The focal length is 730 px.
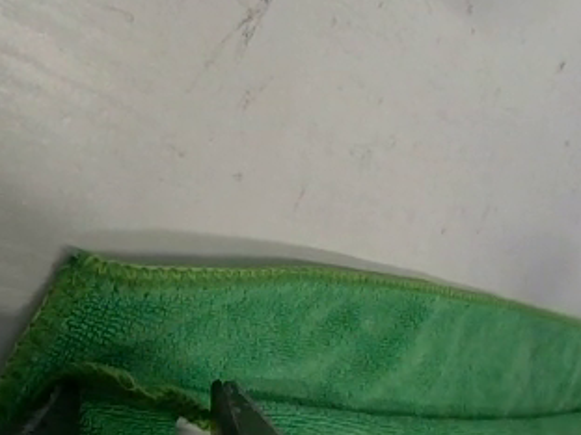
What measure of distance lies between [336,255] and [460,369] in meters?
0.096

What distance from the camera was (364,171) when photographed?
19.7 centimetres

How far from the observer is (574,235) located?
1.034ft

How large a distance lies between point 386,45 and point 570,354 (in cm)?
22.0

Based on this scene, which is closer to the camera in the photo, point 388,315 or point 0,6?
point 0,6

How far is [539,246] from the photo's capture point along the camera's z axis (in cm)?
29.3

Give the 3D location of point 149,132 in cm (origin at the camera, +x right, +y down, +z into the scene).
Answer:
(-2.8, -1.7, 14.1)

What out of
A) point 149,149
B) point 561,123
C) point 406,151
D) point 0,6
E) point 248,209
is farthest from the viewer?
point 561,123

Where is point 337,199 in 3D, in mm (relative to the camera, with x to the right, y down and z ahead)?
(12, -4, 192)

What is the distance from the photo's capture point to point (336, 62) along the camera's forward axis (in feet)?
0.574

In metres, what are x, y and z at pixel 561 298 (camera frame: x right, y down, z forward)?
(0.115, 0.035, 0.328)

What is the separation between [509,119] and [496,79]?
0.76 inches

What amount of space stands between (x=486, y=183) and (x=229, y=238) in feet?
0.367

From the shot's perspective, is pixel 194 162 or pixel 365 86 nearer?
pixel 194 162

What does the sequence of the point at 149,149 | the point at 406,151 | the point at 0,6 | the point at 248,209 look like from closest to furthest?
the point at 0,6, the point at 149,149, the point at 248,209, the point at 406,151

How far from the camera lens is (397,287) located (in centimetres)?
22.1

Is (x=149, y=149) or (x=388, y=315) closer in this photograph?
(x=149, y=149)

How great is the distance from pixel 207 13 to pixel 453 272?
0.462 ft

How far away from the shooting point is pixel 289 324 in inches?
7.43

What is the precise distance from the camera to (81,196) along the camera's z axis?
13.4cm

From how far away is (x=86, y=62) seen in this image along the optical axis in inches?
4.97

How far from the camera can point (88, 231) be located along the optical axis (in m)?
0.137

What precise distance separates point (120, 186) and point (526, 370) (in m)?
0.229
